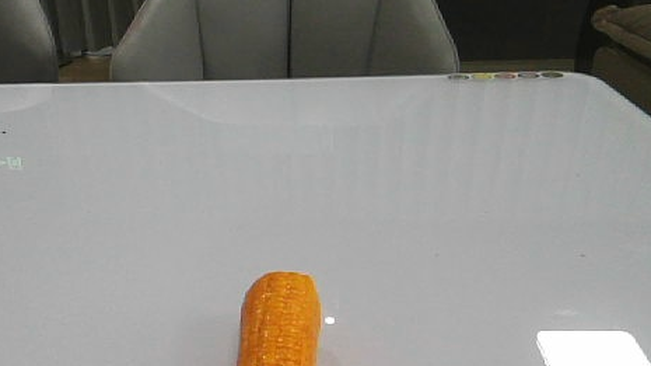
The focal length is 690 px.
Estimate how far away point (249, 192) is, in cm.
58.5
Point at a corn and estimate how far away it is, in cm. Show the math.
Location: (279, 330)
Edges: (239, 354), (317, 362)
Apparent size = √((317 − 239)² + (362 − 354)²) = 78 px
Physical size ≈ 3.9 cm
Depth = focal length × physical size ÷ apparent size = 690 × 3.9 ÷ 78 = 34.5 cm
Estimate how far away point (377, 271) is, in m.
0.47
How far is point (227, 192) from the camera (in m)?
0.59
